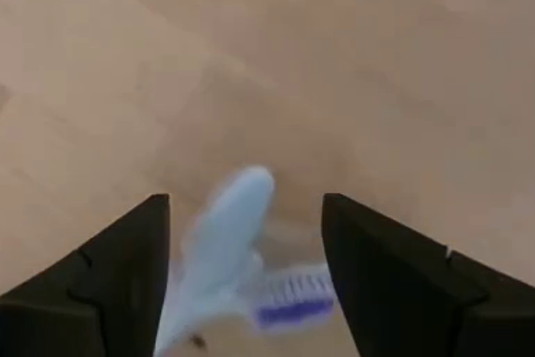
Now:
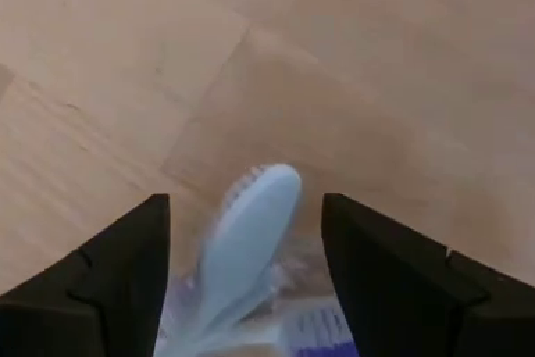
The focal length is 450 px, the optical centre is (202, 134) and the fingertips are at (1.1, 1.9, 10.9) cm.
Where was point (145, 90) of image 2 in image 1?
[127, 106]
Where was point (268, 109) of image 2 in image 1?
[234, 123]
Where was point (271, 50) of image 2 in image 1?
[234, 75]
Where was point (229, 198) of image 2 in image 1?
[214, 195]
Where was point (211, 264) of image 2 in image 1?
[194, 253]
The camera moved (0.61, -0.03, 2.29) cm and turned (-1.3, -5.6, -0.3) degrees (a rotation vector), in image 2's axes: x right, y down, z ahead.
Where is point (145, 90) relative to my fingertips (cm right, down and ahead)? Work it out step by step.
In image 1: (127, 106)
Lens distortion: small
Corrected for the turn = (127, 106) rotated by (1.3, 5.6, 0.3) degrees = (172, 96)
Disparity in x = 172 - 145 = 27 px
Pixels from centre = 172 - 202 = -30 px
Depth = (focal length · move right - pixels from centre · move ahead) / disparity = (450 · 0.61 - (-30) · 2.29) / 27 = (274.5 - (-68.7)) / 27 = 343.2 / 27 = 12.7 cm
Right of the camera = (x - centre x) · depth / focal length = (145 - 202) · 12.7 / 450 = -1.6 cm
Down from the camera = (y - centre y) · depth / focal length = (90 - 134) · 12.7 / 450 = -1.2 cm
From the fingertips = (right, down, depth) - fingertips = (-1.6, -1.2, 12.7) - (1.1, 1.9, 10.9) = (-2.7, -3.1, 1.8) cm
If I closed now, would that point be between the fingertips? no
